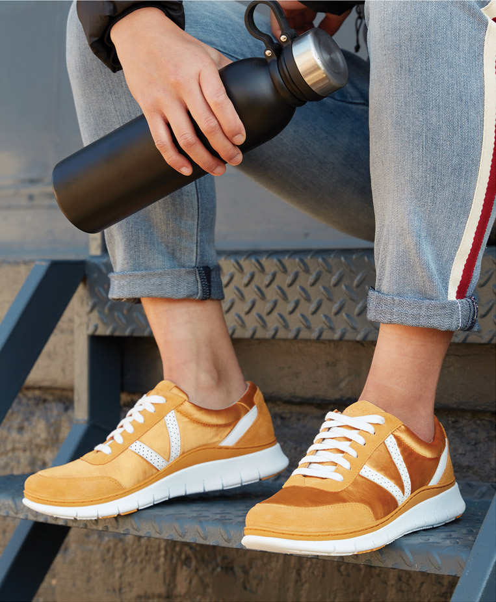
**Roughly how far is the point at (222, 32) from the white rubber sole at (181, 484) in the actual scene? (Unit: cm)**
Approximately 48.6 centimeters.

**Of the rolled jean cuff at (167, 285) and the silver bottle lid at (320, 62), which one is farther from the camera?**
Probably the rolled jean cuff.

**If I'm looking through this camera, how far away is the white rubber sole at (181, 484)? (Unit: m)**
Approximately 0.945 meters.

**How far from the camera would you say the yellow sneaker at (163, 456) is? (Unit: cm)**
I'd estimate 92.8 centimeters.

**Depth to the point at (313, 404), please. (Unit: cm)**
Roughly 124.1 centimeters from the viewpoint.

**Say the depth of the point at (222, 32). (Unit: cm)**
Approximately 102.8 centimeters.

